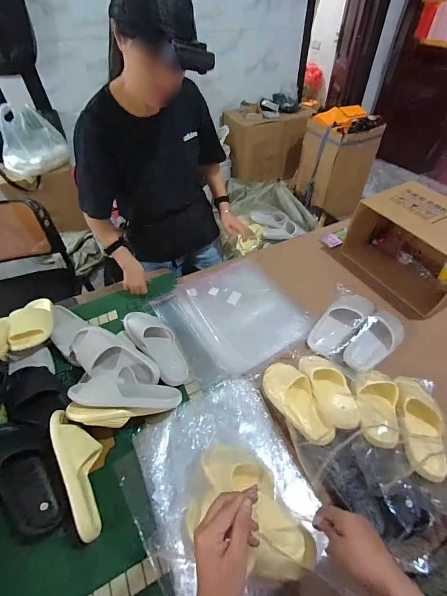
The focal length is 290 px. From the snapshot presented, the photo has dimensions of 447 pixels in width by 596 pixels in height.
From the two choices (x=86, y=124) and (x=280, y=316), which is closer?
(x=86, y=124)

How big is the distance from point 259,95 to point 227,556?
8.146 ft

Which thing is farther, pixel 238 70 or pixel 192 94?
pixel 238 70

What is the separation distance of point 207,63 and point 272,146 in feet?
5.460

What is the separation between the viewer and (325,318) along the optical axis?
0.875m

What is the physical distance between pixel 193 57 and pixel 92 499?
0.906 m

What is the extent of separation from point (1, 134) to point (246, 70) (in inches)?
62.56

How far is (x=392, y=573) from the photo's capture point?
363 mm

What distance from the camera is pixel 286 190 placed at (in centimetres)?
143.3

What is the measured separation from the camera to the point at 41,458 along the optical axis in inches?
26.81

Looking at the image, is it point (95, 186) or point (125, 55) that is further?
point (95, 186)

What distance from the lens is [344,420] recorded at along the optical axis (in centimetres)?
66.1

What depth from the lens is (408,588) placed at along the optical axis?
349 mm

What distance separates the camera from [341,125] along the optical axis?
5.524ft

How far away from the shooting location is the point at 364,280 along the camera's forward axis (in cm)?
103.3

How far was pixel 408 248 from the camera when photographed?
41.10 inches

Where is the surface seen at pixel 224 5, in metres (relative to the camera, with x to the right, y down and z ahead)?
(0.010, -1.836, 1.748)

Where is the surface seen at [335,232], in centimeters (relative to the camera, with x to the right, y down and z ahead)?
(46.5, -27.4, 115.5)

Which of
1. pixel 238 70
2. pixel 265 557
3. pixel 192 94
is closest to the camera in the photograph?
pixel 265 557

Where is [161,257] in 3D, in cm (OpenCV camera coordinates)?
(-22.8, -15.5, 109.3)

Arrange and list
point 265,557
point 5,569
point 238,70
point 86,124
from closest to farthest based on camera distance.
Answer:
point 265,557 < point 5,569 < point 86,124 < point 238,70

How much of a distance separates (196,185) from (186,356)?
1.945ft

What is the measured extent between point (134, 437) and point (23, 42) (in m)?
2.124
